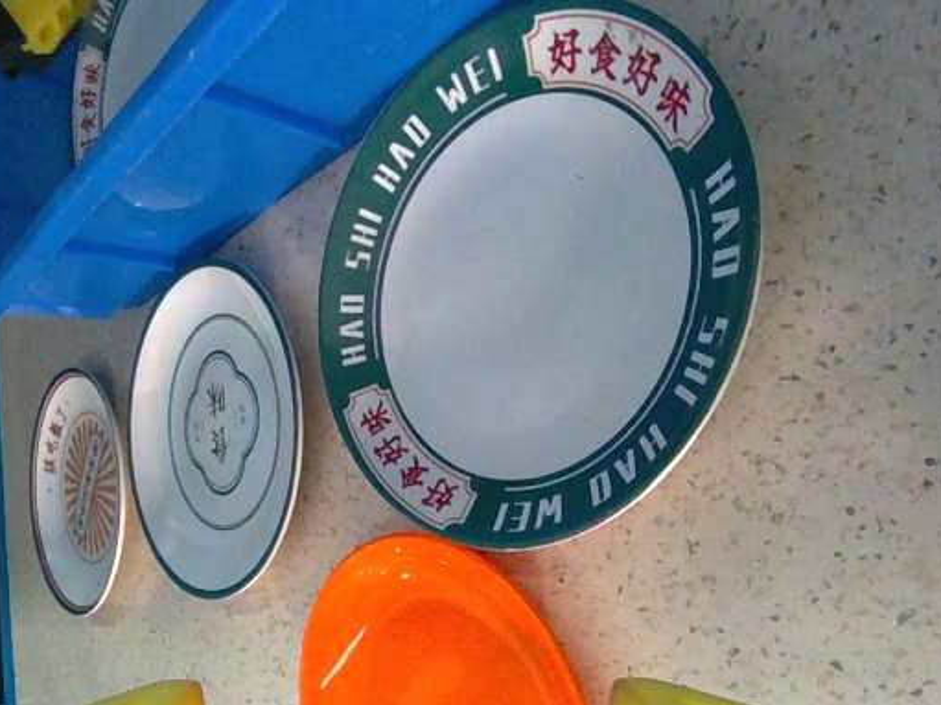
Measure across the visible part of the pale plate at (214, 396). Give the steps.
True size ≈ 17.4 cm
Opposite edges: (215, 264), (215, 597)
Size in pixels = 597 − 264 = 333 px
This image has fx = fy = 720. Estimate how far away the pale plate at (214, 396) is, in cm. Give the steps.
Distance = focal length × true size ÷ size in pixels = 720 × 17.4 ÷ 333 = 37.6 cm
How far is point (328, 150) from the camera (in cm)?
31.8
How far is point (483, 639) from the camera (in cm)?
26.3
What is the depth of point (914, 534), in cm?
17.3
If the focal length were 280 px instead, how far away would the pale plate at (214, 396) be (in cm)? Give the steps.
Distance = focal length × true size ÷ size in pixels = 280 × 17.4 ÷ 333 = 14.6 cm
